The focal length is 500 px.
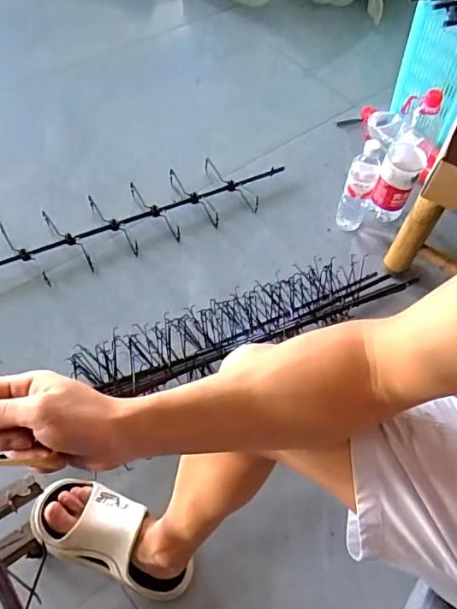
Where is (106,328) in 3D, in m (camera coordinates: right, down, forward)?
(-0.222, 0.049, 0.922)

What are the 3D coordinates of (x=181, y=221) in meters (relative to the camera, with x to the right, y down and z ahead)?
(-0.091, -0.164, 1.023)

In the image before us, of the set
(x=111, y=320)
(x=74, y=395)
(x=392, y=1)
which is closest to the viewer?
(x=74, y=395)

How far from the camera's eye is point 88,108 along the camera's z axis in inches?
47.79

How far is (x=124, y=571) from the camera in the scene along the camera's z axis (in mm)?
629

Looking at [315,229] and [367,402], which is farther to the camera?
[315,229]

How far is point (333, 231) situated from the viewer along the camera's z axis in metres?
1.053

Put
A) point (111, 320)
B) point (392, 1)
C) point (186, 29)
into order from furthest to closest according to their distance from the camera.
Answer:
1. point (392, 1)
2. point (186, 29)
3. point (111, 320)

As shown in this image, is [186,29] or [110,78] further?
[186,29]

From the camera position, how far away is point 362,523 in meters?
0.426

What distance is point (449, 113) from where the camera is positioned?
1077mm

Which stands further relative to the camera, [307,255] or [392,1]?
[392,1]

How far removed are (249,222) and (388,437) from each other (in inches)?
27.19

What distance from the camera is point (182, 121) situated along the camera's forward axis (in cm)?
131.3

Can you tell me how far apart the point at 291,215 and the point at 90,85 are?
567mm

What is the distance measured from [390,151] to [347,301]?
332mm

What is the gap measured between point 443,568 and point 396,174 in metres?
0.751

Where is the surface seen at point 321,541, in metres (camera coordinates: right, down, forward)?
(0.142, 0.363, 0.719)

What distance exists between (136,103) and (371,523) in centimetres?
111.2

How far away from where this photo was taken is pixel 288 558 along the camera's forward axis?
72.5 centimetres

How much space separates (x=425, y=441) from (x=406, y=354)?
0.134 m

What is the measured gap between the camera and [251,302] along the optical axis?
2.835 ft

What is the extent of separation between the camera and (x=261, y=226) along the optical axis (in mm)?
1040
